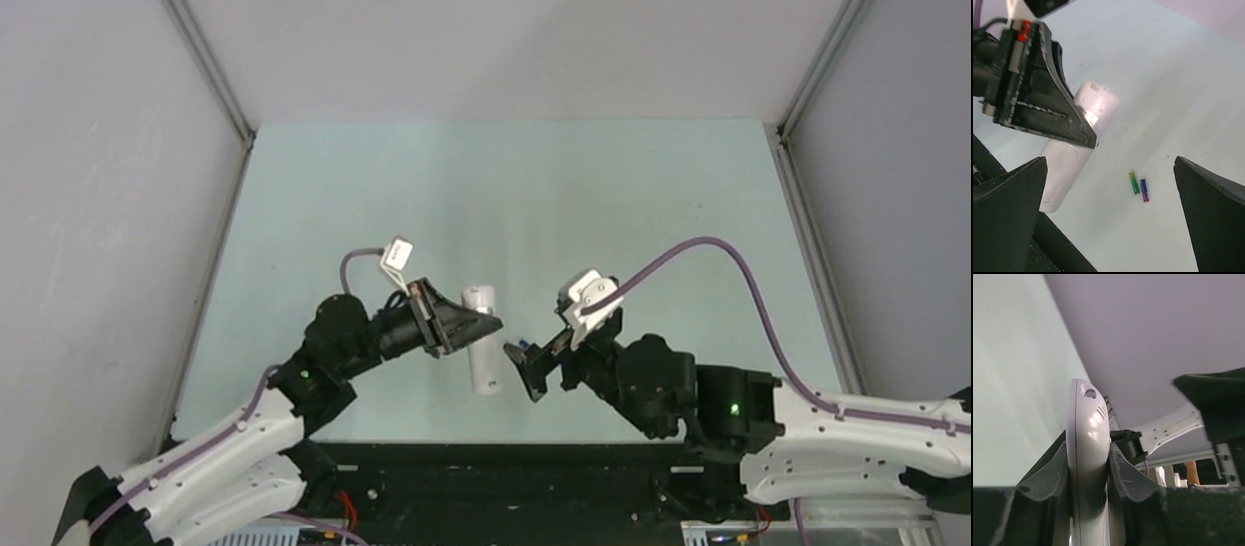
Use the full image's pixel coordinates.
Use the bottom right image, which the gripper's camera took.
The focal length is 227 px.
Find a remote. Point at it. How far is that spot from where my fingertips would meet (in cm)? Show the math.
Where the fingertips would meet: at (1090, 441), depth ≈ 14.9 cm
Remote: at (1087, 425), depth ≈ 9.7 cm
Ahead = object depth − fingertip depth = 9.7 − 14.9 = -5.2 cm
Right of the fingertips ≈ -0.1 cm
Down from the fingertips ≈ -1.3 cm
Total distance = √(ahead² + right² + down²) = √((-5.2)² + (-0.1)² + (-1.3)²) = 5.4 cm
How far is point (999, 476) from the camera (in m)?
0.343
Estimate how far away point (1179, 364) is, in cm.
71.3
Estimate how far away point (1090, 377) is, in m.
0.819
